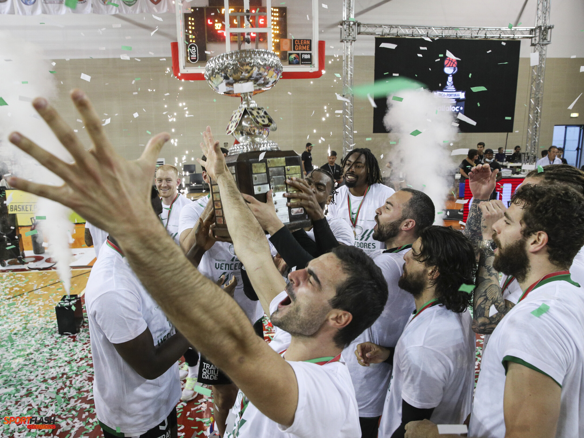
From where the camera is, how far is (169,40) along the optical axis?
1113 centimetres

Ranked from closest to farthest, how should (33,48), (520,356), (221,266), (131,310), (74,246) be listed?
(520,356) → (131,310) → (221,266) → (74,246) → (33,48)

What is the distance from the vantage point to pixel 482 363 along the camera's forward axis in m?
1.26

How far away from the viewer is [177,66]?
6.56 meters

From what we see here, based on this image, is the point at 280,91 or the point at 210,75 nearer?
the point at 210,75

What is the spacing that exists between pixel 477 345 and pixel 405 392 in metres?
2.63

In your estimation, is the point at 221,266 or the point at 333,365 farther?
the point at 221,266

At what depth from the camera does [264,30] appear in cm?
291

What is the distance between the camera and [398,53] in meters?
10.3

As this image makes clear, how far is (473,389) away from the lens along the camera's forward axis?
1.59 m

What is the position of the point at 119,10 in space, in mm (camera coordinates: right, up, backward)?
(-4037, 4876, -8417)

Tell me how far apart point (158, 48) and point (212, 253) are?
35.7 feet

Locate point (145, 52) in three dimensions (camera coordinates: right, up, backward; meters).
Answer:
(-4.50, 5.11, -11.09)

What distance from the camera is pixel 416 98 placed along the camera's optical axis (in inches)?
425

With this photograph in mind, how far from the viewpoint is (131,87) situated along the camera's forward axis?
1121 centimetres

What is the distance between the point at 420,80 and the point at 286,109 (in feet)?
13.6

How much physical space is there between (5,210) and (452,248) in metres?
6.72

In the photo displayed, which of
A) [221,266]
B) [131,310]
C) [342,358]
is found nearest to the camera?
[131,310]

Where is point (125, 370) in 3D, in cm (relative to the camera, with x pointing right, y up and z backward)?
(-73, -67, -159)

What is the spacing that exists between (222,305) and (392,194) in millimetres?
1740

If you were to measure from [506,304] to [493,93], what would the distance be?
1121 centimetres

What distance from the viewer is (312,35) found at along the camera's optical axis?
4796 mm

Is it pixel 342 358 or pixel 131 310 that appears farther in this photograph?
pixel 342 358
